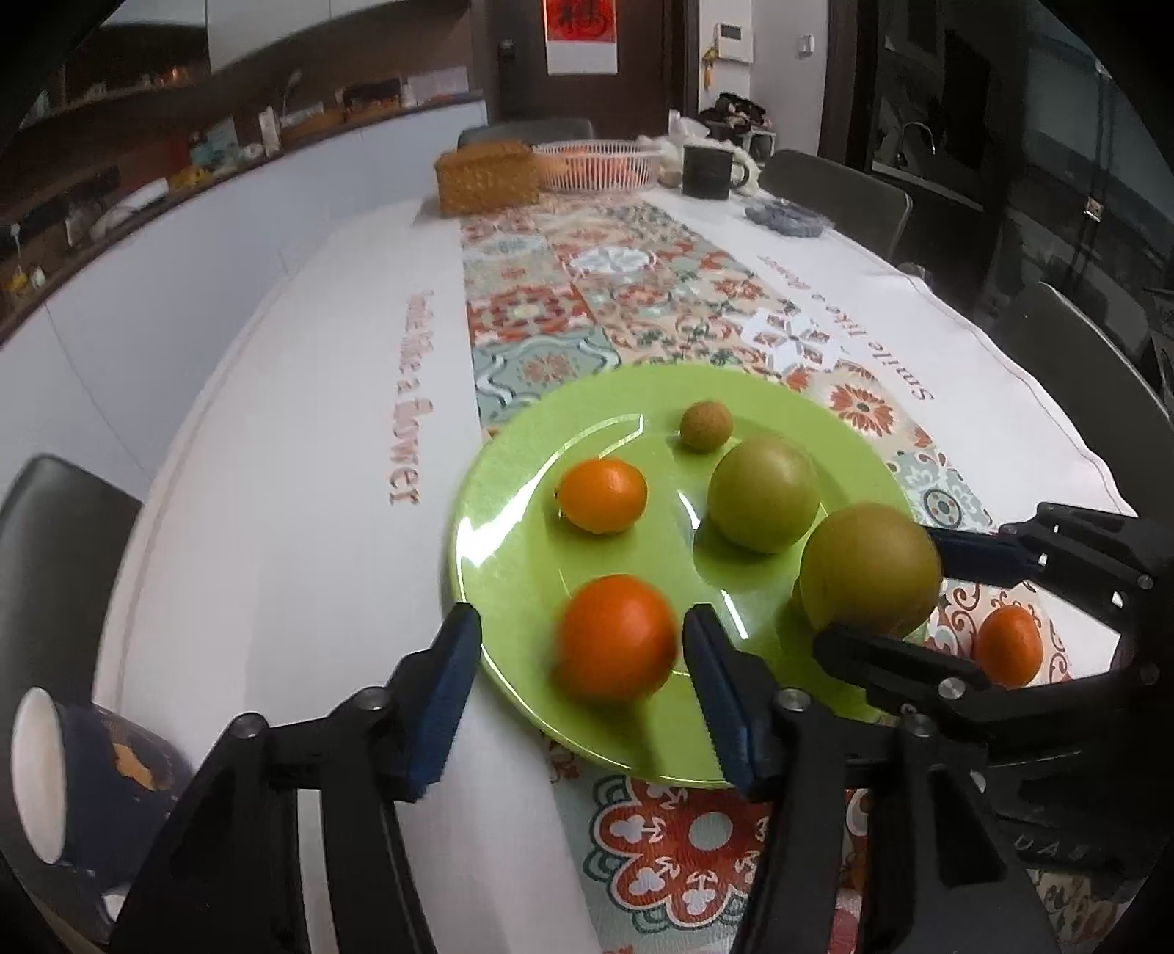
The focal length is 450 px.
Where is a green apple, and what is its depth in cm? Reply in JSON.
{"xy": [763, 494], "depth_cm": 16.6}
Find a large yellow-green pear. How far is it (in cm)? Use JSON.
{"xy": [869, 569], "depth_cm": 11.2}
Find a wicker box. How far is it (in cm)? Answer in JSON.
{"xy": [487, 175], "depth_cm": 54.5}
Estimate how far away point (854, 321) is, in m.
0.34
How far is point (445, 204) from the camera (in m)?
0.57
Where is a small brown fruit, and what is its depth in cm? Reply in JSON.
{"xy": [706, 425], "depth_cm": 21.6}
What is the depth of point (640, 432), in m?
0.23
